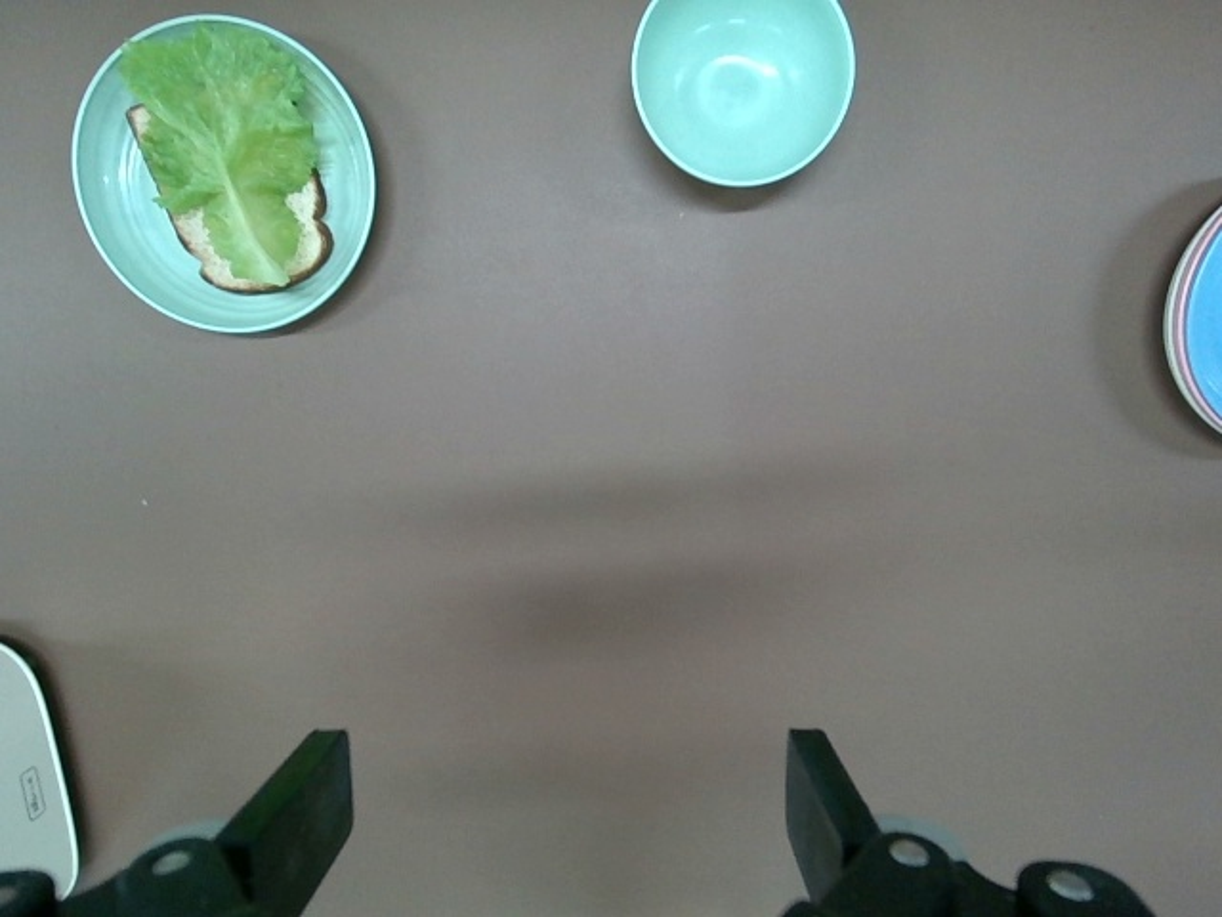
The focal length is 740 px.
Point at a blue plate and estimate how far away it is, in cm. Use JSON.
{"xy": [739, 81], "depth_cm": 48.3}
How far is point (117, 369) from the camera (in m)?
0.527
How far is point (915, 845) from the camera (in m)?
0.104
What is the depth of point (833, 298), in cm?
51.3
